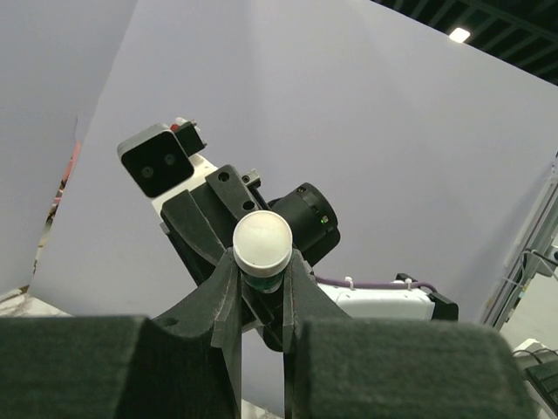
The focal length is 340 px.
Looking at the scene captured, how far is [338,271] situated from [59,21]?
766 mm

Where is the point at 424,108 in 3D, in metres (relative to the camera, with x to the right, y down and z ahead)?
(0.313, -0.231, 0.749)

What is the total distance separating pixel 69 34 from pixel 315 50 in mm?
505

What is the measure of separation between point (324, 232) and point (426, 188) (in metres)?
0.532

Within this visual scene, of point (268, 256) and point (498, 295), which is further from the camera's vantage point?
point (498, 295)

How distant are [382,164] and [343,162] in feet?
0.282

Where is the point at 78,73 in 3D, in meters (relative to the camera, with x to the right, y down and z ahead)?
(-0.446, -0.307, 0.743)

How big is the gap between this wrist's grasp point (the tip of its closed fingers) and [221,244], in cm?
6.3

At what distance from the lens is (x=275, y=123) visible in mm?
781

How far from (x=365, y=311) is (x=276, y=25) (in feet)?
2.136

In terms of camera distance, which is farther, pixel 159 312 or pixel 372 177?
pixel 159 312

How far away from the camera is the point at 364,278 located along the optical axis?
2.630ft

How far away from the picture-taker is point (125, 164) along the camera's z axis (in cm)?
23.6

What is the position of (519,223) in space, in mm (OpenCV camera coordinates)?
(532, 21, 758)

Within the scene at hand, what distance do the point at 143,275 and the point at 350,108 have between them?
63.8 cm

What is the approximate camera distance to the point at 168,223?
228 millimetres

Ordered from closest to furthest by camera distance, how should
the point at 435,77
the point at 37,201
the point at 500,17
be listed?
the point at 435,77, the point at 37,201, the point at 500,17

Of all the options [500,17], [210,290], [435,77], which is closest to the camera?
[210,290]

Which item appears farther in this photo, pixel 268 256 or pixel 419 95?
pixel 419 95

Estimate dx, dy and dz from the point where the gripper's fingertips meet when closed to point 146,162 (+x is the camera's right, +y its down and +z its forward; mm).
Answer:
(-89, -55, 93)

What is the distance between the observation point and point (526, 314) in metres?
0.776

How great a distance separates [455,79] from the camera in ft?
2.413

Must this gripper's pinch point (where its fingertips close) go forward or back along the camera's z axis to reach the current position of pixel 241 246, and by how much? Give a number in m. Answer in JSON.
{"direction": "back", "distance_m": 0.036}

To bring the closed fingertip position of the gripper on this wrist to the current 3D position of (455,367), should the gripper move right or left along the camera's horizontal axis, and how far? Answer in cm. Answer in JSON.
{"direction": "right", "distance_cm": 2.3}

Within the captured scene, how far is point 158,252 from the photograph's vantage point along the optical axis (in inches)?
33.11

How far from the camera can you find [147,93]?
80.1cm

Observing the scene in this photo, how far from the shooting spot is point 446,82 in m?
0.738
